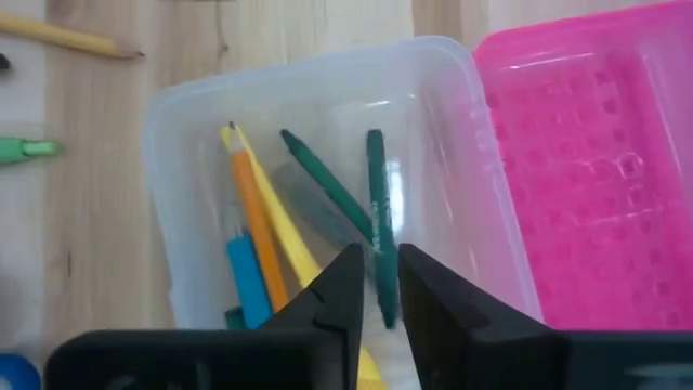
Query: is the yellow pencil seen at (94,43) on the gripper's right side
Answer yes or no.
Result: No
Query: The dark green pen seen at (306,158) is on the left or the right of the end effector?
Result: left
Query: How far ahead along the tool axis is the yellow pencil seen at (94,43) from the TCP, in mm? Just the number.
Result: 76
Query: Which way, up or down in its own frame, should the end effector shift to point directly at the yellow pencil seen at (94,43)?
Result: up
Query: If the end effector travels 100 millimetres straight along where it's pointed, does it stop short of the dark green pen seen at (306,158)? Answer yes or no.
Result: No
